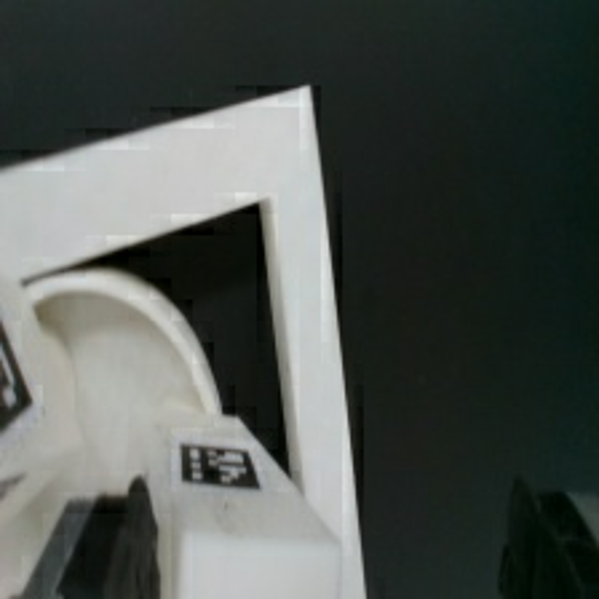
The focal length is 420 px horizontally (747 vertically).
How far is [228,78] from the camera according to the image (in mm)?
176

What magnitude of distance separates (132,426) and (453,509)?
0.153m

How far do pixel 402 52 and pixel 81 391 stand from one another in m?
0.157

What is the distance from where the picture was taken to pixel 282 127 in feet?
0.500

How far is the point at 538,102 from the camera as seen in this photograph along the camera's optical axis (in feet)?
0.704

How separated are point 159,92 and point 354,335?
0.102 metres

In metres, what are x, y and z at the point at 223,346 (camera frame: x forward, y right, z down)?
(0.180, -0.034, 0.012)

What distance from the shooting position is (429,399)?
0.677ft

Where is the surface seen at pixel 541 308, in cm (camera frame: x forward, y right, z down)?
(22.1, 12.4, 0.4)

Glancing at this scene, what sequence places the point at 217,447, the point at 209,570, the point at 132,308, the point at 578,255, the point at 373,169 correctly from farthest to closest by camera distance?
the point at 578,255
the point at 373,169
the point at 132,308
the point at 217,447
the point at 209,570

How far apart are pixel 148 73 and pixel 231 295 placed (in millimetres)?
59

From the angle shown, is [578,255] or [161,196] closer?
[161,196]

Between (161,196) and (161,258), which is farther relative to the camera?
(161,258)

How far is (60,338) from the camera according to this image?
0.490 ft

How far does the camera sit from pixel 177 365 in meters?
0.160

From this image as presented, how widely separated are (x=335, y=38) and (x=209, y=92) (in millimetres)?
57

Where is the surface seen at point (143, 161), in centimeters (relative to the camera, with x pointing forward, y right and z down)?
(14.1, -5.4, -2.5)

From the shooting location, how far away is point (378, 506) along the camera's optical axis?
0.661 ft

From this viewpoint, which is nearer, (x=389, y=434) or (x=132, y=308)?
(x=132, y=308)

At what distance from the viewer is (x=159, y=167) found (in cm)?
14.3

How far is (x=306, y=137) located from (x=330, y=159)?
35mm

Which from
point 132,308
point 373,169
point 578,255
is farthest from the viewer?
point 578,255

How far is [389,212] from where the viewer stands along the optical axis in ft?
0.646
